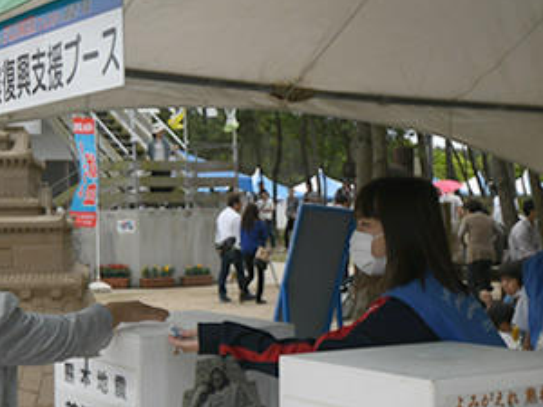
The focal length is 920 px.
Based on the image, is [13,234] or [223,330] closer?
[223,330]

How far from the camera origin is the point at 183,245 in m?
19.1

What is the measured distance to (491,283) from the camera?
42.0 feet

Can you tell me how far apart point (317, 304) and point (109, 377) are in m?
2.03

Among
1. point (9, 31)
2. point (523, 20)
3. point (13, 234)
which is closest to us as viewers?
point (9, 31)

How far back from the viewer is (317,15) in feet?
11.9

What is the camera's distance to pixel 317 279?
424cm

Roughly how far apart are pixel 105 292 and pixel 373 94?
44.2 feet

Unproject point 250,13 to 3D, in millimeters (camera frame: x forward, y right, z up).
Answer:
(3502, -81, 712)

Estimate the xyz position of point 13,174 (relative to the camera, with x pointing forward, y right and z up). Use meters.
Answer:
(9.05, -2.57, 0.29)

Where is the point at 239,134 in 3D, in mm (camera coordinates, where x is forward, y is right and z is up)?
(45473, -1582, 3369)

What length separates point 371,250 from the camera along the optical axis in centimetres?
233

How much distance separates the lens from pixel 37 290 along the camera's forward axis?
7.89 metres

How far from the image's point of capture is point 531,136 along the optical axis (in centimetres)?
489

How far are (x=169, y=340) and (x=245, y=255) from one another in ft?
42.4

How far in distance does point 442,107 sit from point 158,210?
14465 millimetres

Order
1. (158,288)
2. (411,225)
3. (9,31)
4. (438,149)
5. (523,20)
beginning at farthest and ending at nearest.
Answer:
(438,149), (158,288), (523,20), (9,31), (411,225)

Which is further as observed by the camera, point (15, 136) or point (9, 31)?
point (15, 136)

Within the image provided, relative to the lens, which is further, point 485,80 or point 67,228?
point 67,228

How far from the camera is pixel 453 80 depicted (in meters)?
4.47

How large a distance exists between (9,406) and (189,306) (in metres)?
12.5

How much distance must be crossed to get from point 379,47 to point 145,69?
102cm

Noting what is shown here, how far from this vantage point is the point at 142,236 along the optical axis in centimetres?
1867
